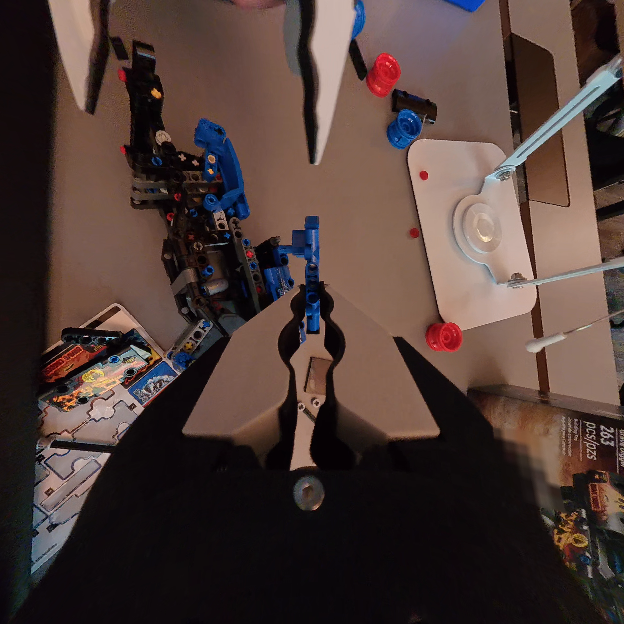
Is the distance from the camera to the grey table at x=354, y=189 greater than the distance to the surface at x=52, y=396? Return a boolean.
True
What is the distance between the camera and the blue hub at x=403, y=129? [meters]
Roughly 0.285 m.
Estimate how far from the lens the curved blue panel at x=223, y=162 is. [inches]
6.5 in or so.
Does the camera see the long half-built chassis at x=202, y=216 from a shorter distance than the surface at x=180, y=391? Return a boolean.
False
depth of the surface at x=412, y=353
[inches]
It's roughly 3.5 in from the lens.
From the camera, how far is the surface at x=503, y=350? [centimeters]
It's 32.4 cm away.
